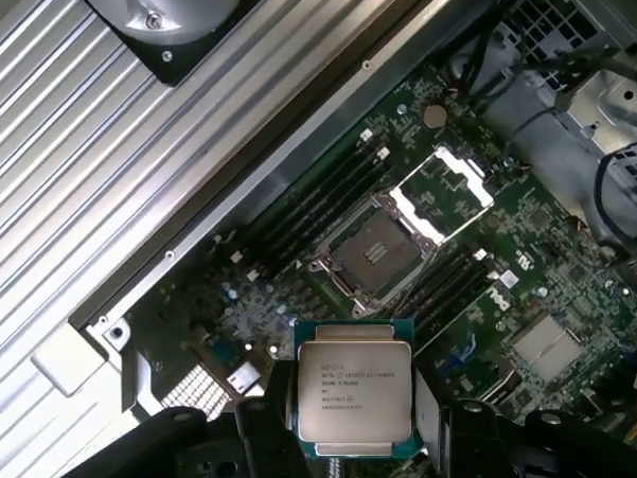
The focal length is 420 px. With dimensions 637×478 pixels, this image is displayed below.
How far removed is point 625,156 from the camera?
1.115ft

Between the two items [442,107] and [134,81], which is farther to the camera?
[134,81]

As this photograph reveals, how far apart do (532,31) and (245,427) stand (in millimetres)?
356

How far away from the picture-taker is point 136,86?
1.269 feet

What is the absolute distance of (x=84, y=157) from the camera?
1.287 ft

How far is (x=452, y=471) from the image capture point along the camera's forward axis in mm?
80

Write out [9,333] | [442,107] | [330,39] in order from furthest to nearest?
[9,333] > [330,39] > [442,107]

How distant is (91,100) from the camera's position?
0.389m

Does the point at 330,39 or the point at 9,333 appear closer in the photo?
the point at 330,39

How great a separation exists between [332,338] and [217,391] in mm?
208

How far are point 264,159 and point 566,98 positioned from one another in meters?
0.212

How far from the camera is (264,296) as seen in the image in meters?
0.365

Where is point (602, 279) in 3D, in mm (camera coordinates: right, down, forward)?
(243, 34, 351)

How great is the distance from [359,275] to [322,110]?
18.1 cm

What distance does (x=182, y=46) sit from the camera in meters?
0.374

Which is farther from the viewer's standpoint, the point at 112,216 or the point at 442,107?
the point at 112,216

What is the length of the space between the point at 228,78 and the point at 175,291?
19.8 cm

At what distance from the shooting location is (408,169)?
13.99 inches

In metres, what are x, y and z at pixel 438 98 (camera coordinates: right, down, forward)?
(0.101, -0.119, 0.353)

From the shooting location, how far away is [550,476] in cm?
10.0

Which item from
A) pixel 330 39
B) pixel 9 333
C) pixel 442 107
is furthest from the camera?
pixel 9 333

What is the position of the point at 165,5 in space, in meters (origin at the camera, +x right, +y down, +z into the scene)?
(-0.121, -0.185, 0.333)

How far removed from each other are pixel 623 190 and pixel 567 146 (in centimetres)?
6.4
